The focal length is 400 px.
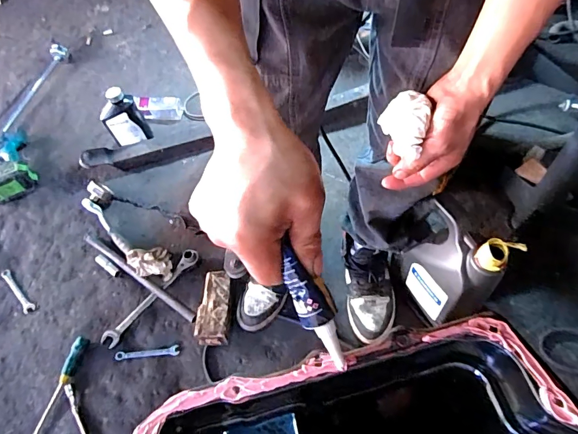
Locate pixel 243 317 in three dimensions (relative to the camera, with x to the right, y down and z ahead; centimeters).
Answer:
(-10.2, 22.3, 91.6)

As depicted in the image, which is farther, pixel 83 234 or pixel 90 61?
pixel 90 61

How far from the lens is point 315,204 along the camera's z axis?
25.5 cm

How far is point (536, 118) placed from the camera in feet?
4.122

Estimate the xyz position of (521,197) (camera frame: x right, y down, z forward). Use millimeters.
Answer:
(583, -50, 1008)

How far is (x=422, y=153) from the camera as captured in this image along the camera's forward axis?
430 millimetres

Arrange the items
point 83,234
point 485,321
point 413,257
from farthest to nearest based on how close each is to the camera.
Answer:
point 83,234
point 413,257
point 485,321

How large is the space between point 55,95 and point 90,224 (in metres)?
0.714

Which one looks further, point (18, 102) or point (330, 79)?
point (18, 102)

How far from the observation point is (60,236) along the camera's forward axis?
1.145 meters

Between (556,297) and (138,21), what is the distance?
6.045ft

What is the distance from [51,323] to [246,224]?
3.131ft

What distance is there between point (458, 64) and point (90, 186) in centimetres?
104.2

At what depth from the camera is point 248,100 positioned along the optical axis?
0.829ft

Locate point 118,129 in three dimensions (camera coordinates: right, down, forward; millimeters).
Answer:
(-502, -259, 1164)

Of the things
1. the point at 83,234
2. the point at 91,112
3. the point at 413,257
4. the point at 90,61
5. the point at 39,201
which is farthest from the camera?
the point at 90,61

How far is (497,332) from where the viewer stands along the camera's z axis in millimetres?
297

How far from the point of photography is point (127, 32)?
1707 millimetres

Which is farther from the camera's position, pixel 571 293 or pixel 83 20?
pixel 83 20

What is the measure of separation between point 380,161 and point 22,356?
927mm

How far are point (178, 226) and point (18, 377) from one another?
49.7 cm

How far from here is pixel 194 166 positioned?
127.3 centimetres

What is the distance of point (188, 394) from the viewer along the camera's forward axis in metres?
0.318
